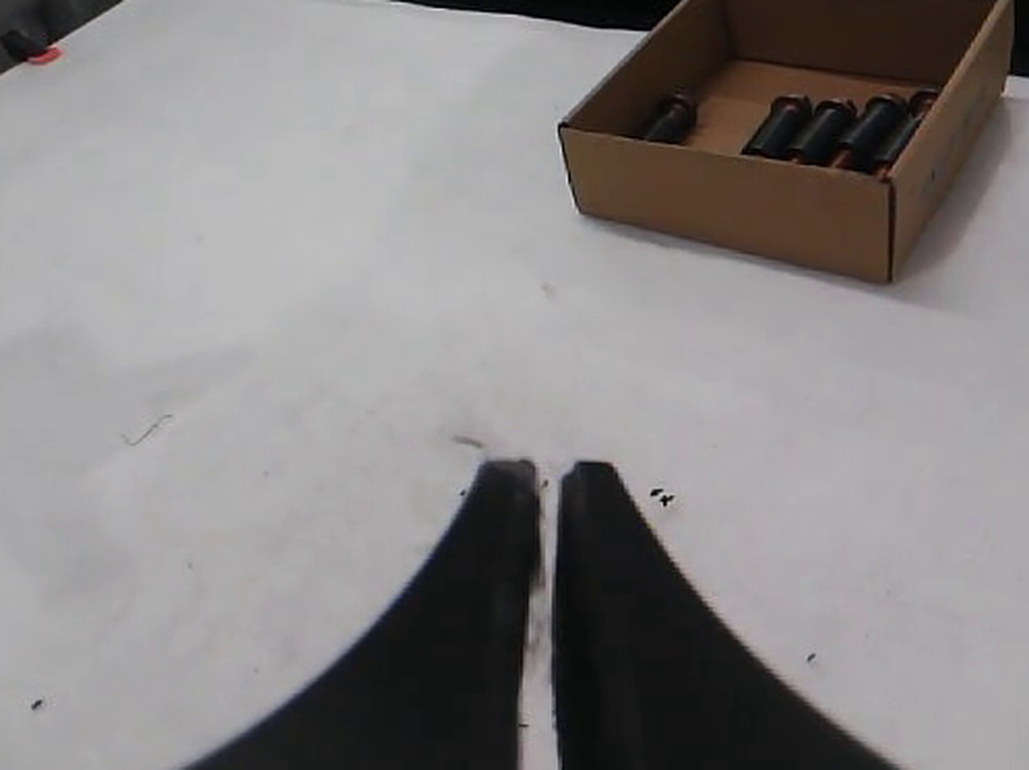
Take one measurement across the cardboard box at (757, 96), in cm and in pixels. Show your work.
Physical span ≈ 16.3 cm
Endpoints: (619, 65), (970, 146)
Span in pixels = √((970 − 619)² + (146 − 65)²) = 360 px
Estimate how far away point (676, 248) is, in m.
0.44
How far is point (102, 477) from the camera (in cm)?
40.1
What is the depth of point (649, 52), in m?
0.51
